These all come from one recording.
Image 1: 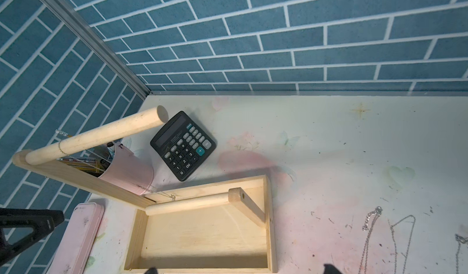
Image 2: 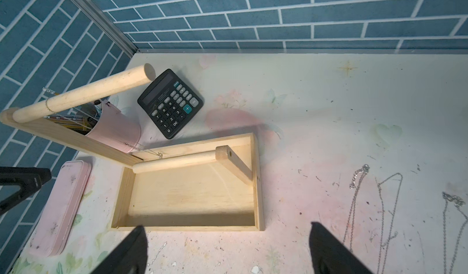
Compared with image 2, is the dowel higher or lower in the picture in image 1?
lower
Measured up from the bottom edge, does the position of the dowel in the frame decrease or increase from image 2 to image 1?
decrease
